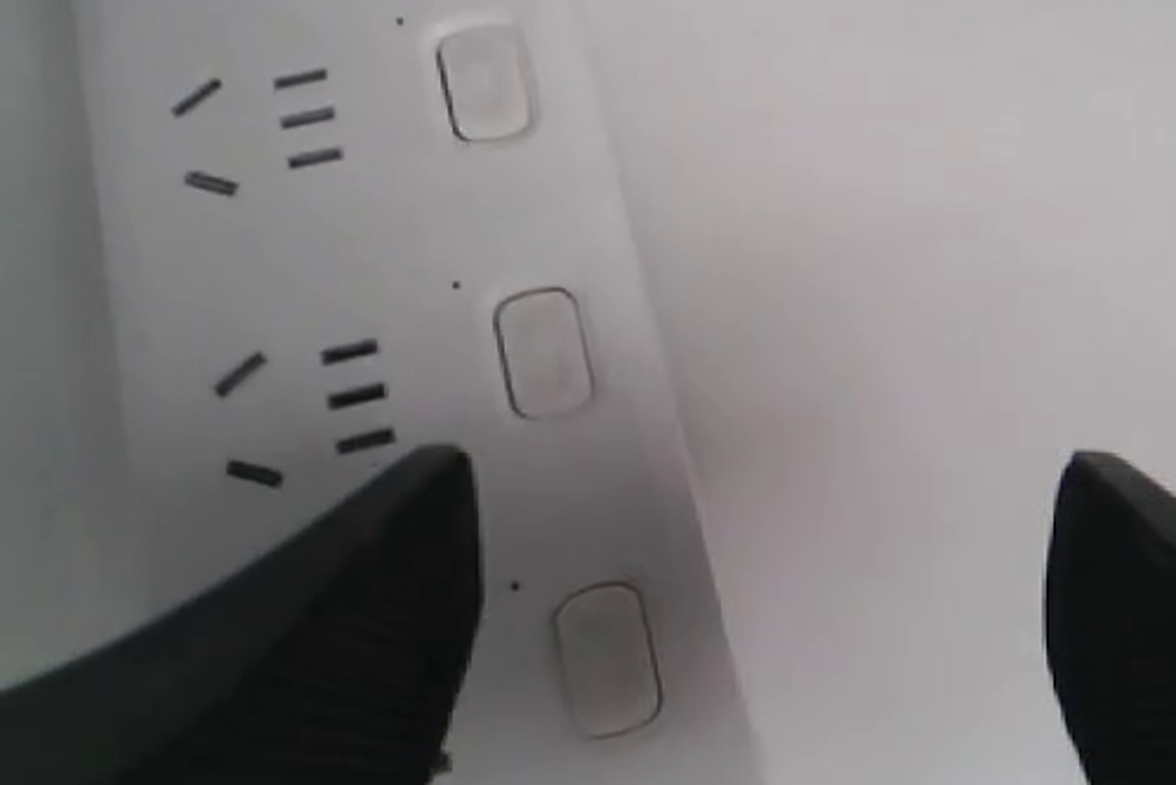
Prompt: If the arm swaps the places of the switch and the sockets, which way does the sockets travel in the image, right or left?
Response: right

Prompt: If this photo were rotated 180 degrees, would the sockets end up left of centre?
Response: no

